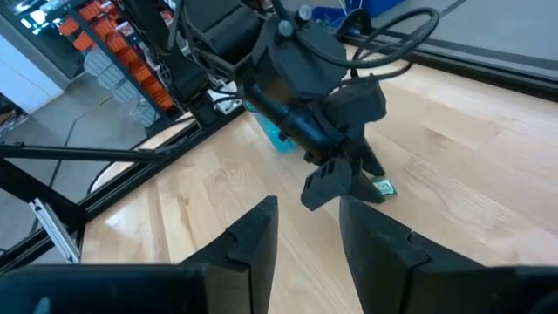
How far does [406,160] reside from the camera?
37.9 centimetres

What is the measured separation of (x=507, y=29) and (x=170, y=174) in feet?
7.338

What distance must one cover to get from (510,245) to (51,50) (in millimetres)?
6029

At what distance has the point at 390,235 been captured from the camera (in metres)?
0.072

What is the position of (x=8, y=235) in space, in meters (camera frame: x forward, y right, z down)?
(2.439, -2.381, 0.670)

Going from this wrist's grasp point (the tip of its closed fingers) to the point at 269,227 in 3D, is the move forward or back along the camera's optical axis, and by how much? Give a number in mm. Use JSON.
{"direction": "back", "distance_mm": 31}

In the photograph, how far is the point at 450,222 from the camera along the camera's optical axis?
0.996 ft

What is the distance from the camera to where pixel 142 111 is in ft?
8.443

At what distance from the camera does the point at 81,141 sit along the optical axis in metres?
3.321

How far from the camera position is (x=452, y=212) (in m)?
0.310

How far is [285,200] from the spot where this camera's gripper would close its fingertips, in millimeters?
315

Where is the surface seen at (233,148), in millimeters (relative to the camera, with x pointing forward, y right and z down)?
(570, -95, -20)

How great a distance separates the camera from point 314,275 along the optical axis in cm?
32.8

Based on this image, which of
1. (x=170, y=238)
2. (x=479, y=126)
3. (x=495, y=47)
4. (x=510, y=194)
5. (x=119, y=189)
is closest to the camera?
(x=510, y=194)

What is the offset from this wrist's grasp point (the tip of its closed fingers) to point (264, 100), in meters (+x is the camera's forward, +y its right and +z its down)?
(0.190, -0.027, -0.080)

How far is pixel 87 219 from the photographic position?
61.2 centimetres

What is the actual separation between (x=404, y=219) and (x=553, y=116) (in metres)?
0.219

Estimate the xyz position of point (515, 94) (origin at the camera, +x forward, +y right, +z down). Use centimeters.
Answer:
(37.5, 31.8, -8.6)

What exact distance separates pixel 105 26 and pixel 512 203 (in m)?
2.482

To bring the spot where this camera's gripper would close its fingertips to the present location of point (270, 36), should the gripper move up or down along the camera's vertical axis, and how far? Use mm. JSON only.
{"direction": "up", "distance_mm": 119}

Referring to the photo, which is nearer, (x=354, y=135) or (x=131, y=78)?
(x=354, y=135)

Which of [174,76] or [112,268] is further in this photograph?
[174,76]

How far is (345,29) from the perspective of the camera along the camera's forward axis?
664 millimetres

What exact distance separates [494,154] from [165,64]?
0.523 m

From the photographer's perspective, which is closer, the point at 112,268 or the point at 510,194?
the point at 112,268

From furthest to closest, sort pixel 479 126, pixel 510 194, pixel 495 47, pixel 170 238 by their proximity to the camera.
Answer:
pixel 495 47 > pixel 170 238 > pixel 479 126 > pixel 510 194

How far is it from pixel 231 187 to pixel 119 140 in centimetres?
283.4
